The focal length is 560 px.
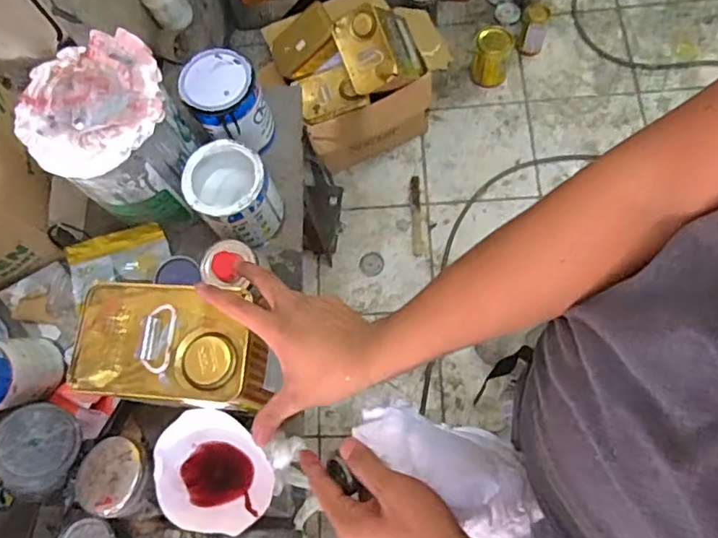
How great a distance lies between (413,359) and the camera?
1.421 feet

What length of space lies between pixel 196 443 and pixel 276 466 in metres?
0.091

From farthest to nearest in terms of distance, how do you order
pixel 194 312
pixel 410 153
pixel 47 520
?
pixel 410 153
pixel 47 520
pixel 194 312

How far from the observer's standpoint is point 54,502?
0.719m

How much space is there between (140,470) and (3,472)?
0.452ft

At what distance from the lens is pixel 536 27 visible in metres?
1.716

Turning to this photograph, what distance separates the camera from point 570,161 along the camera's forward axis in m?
1.606

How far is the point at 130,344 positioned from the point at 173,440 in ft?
0.453

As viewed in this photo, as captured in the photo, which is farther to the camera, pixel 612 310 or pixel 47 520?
pixel 47 520

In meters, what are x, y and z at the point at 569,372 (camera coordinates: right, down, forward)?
(0.135, 0.066, 0.370)

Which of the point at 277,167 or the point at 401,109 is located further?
the point at 401,109

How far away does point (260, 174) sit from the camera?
692mm

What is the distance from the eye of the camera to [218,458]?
611 millimetres

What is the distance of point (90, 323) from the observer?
1.718ft

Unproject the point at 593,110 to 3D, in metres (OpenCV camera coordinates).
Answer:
(0.678, -0.463, 1.661)

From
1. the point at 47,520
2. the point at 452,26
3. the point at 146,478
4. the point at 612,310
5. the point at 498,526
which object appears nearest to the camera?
the point at 612,310

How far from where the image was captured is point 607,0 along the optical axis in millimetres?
1800

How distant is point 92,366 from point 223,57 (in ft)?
1.468

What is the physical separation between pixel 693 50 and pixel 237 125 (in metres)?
1.599

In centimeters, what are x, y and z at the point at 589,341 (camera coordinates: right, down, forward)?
(14.4, 4.5, 36.0)

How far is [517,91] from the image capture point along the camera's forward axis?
1700mm

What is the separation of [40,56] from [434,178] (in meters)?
1.247

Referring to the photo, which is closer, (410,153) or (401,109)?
(401,109)
